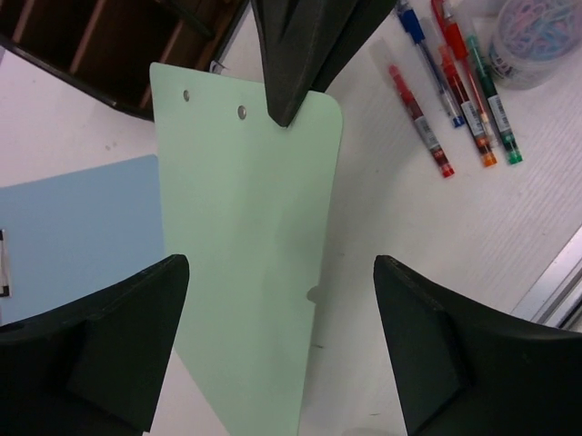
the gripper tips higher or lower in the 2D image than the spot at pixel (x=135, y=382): higher
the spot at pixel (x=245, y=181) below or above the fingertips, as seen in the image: above
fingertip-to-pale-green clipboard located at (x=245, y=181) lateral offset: left 2.3 centimeters
